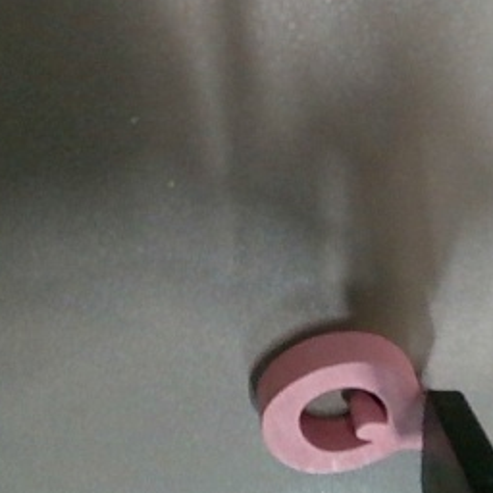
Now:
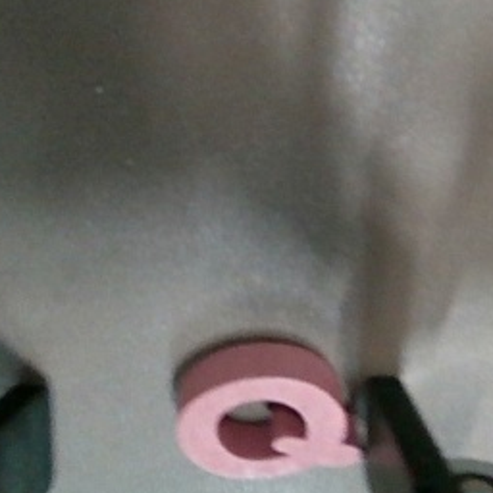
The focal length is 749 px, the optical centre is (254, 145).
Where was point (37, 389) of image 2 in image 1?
on the gripper
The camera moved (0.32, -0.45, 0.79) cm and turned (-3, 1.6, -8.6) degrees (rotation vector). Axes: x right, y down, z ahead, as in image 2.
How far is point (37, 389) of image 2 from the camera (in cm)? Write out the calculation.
In image 1: it moves with the camera, so can't triangulate
Estimated depth ≈ 14.5 cm
